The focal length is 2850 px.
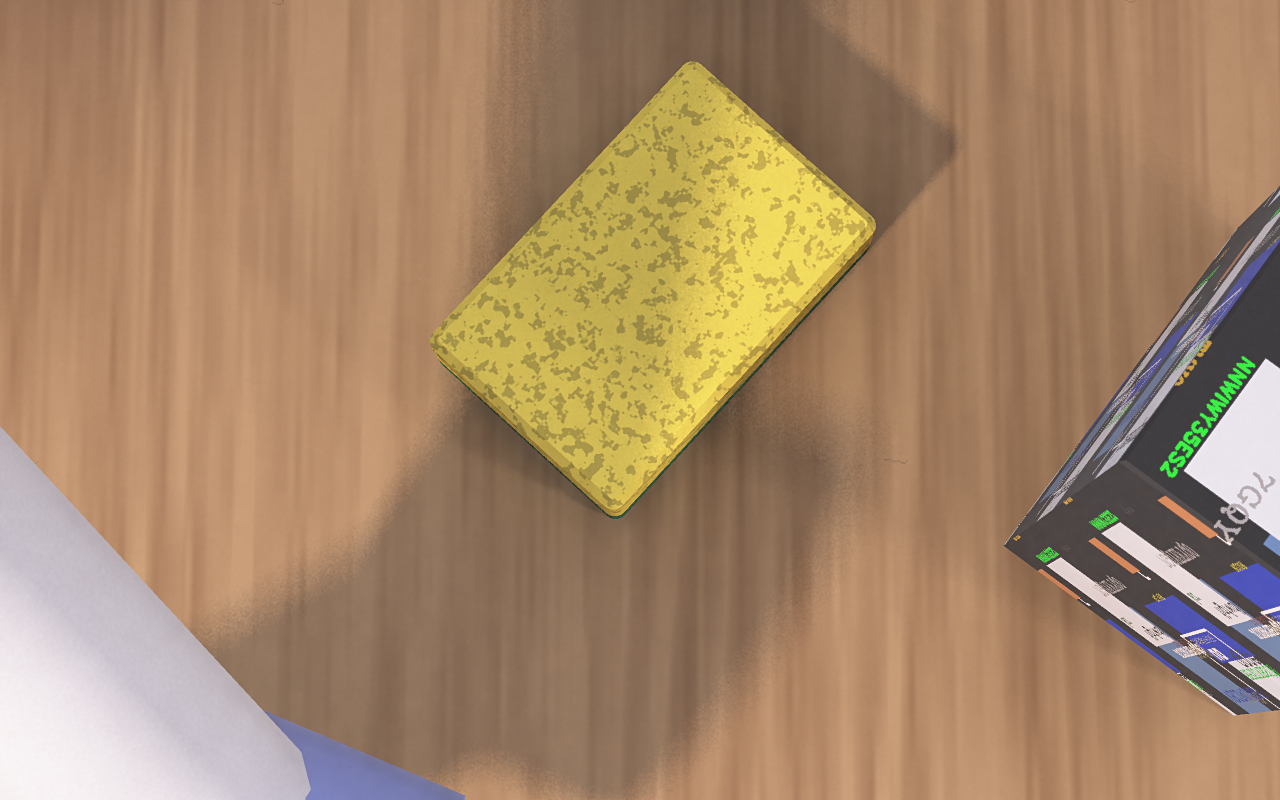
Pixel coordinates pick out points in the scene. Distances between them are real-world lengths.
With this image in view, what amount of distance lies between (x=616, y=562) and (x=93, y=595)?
0.607ft

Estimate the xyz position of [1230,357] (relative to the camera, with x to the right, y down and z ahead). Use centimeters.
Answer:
(9.8, -0.7, 47.3)

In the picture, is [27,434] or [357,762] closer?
[357,762]

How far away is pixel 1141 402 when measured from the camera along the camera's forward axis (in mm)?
527

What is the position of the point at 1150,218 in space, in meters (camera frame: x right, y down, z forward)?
(0.117, -0.041, 0.651)

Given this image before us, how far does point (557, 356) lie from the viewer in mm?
622

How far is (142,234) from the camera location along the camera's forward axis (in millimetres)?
654

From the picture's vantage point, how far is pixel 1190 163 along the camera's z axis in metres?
0.652

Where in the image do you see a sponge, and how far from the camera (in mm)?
(653, 289), 624 mm

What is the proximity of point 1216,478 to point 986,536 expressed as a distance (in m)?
0.173

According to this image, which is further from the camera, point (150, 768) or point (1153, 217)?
point (1153, 217)

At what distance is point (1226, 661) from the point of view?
1.892 ft

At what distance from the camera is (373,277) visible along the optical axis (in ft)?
2.138

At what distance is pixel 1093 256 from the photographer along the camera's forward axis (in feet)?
2.132

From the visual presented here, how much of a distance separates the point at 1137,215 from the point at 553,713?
0.175 metres

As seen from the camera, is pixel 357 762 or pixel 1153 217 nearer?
pixel 357 762

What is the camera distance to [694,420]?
2.038 ft
